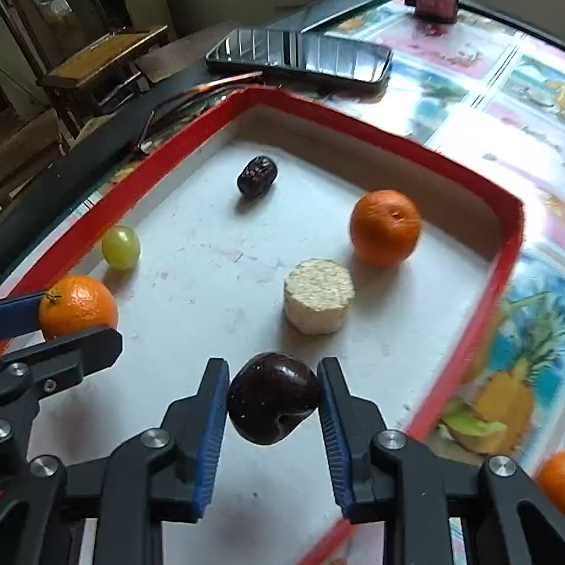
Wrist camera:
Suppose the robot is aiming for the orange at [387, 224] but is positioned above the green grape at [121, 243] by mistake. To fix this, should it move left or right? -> right
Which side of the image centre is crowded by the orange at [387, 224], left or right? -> right
